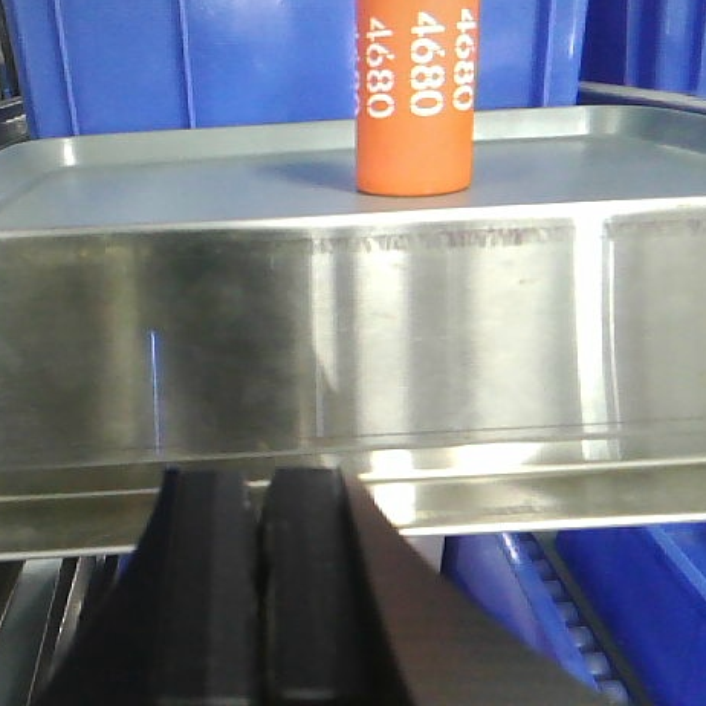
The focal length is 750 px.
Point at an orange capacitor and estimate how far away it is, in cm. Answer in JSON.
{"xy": [416, 87], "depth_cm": 27.6}
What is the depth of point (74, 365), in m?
0.209
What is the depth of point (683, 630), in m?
0.688
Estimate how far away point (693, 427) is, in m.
0.234
